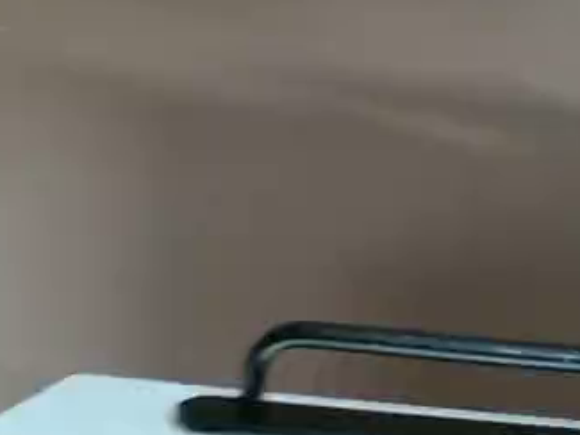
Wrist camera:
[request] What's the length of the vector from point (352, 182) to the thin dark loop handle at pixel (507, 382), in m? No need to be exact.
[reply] about 0.13 meters
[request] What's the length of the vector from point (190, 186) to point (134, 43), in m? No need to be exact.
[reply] about 0.07 meters
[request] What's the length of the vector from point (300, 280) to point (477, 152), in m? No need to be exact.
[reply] about 0.11 meters
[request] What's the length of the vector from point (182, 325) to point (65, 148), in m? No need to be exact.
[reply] about 0.11 meters
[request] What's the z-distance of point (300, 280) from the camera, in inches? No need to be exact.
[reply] about 14 inches
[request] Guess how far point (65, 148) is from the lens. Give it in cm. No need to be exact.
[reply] about 37 centimeters
